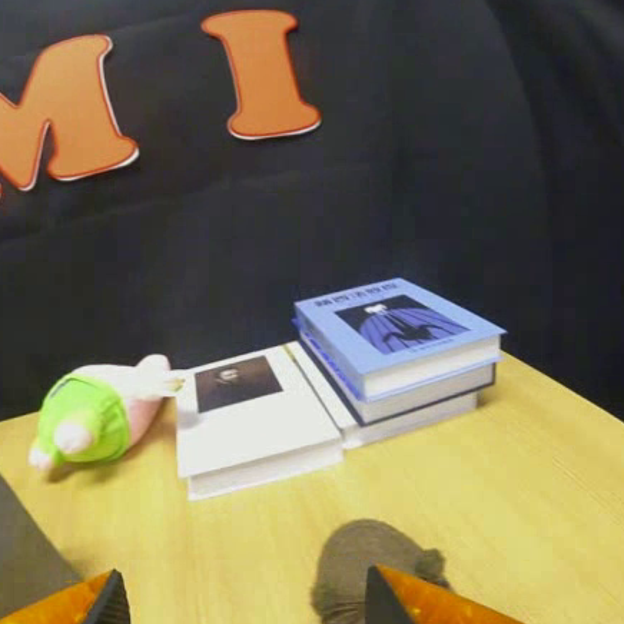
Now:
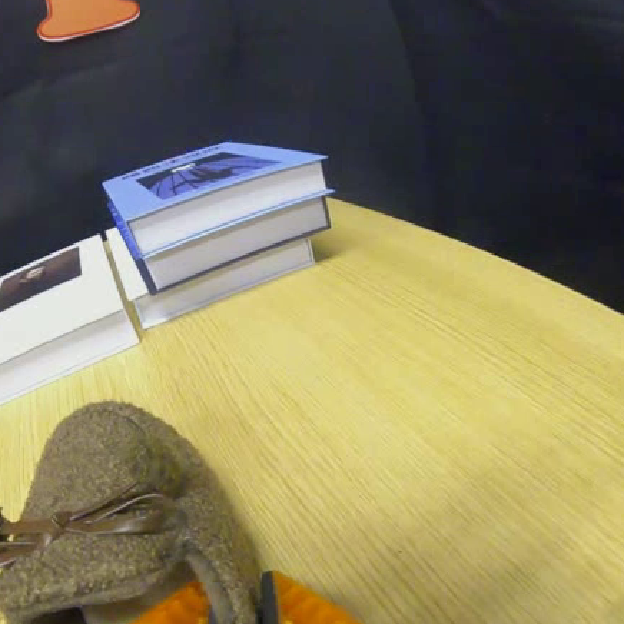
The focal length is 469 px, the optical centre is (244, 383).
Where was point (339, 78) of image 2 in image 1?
[487, 213]
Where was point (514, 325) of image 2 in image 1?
[615, 473]
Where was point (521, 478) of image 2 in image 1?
[607, 580]
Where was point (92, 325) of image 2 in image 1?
[314, 446]
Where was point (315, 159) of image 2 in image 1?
[496, 331]
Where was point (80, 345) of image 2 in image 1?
[298, 458]
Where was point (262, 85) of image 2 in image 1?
[421, 213]
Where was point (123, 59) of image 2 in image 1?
[302, 168]
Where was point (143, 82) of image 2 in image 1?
[322, 200]
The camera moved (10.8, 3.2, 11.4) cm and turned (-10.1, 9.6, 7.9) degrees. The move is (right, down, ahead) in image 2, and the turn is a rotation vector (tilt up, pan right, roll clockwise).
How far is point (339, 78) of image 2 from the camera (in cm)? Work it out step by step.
Same point in image 1: (487, 213)
Lens distortion: too large to triangulate
Depth by eye: about 59.0 cm
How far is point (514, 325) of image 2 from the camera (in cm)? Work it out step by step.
Same point in image 1: (615, 473)
Lens distortion: too large to triangulate
Depth by eye: about 26.9 cm
